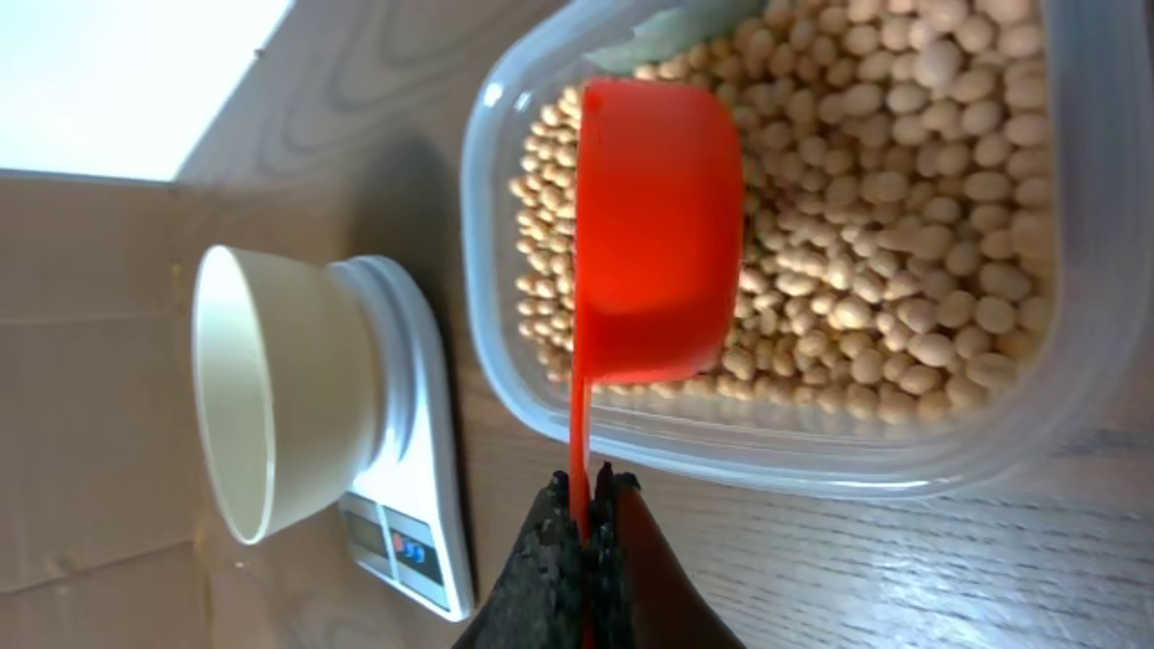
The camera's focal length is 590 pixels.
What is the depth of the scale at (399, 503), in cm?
37.8
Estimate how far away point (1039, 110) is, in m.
0.098
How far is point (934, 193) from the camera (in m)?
0.114
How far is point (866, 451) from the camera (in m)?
0.114
